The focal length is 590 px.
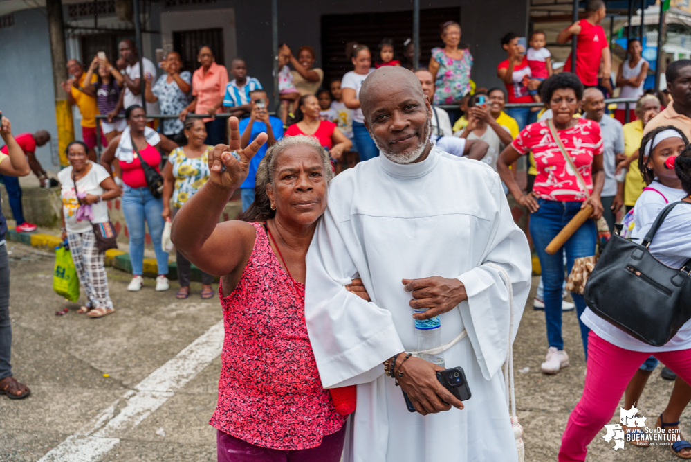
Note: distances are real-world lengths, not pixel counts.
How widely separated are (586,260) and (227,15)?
7.75 meters

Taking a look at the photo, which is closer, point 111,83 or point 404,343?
point 404,343

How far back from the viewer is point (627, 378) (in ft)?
8.63

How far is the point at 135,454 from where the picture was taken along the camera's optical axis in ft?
10.9

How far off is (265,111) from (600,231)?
314 cm

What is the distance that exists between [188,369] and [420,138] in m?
3.04

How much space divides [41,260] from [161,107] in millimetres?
2567

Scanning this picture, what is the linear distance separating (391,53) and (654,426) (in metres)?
4.69

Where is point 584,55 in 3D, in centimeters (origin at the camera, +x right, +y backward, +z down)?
(262, -649, -193)

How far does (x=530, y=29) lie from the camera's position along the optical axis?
1033 centimetres

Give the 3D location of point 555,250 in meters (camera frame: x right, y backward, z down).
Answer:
(1.41, -3.97, 0.13)

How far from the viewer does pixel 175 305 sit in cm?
580

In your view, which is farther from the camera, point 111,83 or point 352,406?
point 111,83

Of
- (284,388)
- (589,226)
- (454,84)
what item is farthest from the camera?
(454,84)

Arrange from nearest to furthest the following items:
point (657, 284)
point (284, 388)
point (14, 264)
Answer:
point (284, 388) < point (657, 284) < point (14, 264)

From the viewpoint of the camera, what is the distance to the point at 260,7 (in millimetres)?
9391

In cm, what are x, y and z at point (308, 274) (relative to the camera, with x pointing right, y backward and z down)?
(-12, -192, 14)

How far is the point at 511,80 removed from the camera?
22.5ft

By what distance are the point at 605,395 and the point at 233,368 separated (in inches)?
65.9

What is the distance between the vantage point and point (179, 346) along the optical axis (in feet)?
15.7

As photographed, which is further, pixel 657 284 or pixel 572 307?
pixel 572 307

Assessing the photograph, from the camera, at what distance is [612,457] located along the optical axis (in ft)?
10.3

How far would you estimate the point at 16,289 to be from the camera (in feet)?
21.1
